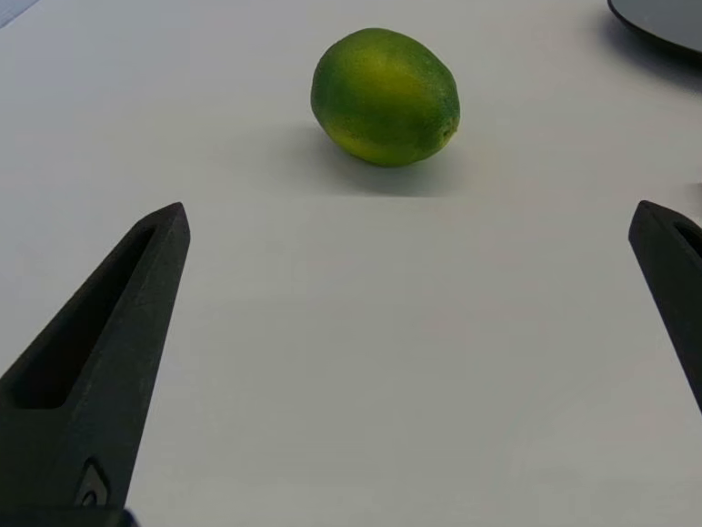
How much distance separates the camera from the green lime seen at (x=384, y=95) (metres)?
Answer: about 0.280 m
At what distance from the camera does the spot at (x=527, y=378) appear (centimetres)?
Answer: about 21.5 cm
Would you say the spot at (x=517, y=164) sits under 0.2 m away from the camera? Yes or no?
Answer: no
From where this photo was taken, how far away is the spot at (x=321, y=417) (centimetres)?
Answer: about 20.6 cm
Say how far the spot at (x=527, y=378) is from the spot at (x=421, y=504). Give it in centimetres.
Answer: about 6.3 cm
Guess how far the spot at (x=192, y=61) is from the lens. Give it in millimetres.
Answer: about 435 mm
